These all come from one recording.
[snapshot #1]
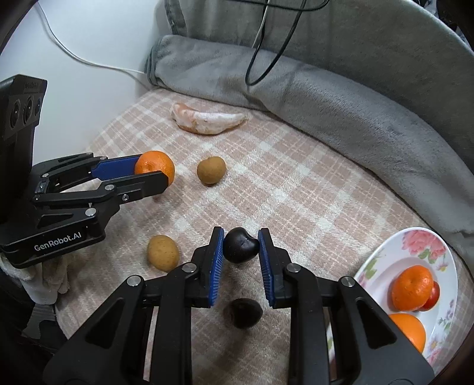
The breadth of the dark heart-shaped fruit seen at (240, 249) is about 0.023 meters.
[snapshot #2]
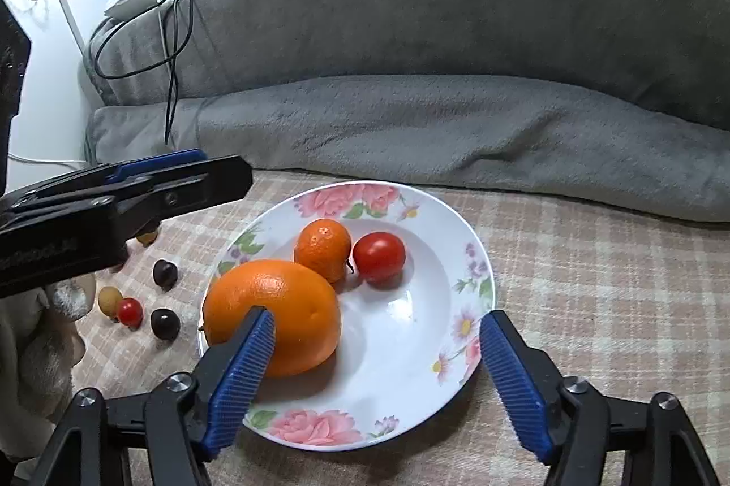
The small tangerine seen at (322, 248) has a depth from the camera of 0.207 meters.
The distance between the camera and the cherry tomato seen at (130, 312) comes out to 0.228 meters.
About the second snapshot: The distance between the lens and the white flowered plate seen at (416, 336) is 0.192 meters.
